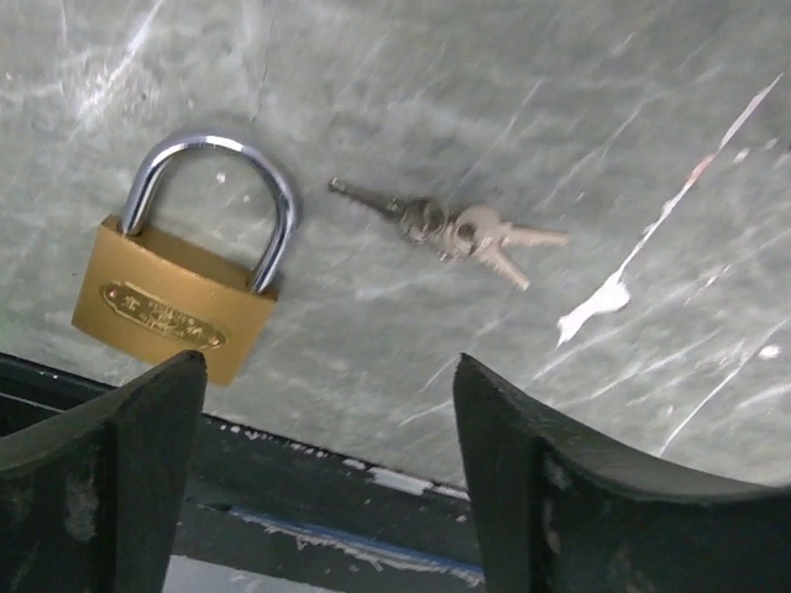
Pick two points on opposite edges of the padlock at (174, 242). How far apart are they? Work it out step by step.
Real span ≈ 6.2 cm
Opposite edges: (103, 220), (274, 275)
Span in the image = √((274 - 103)² + (275 - 220)²) = 180 px
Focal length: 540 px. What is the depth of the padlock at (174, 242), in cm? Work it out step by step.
Distance = focal length · real span / span in the image = 540 · 6.2 / 180 = 18.6 cm
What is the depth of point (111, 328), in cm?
20.6
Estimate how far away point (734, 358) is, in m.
0.226
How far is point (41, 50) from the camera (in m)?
0.163
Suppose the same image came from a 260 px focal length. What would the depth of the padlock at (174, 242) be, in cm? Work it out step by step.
Distance = focal length · real span / span in the image = 260 · 6.2 / 180 = 9.0 cm
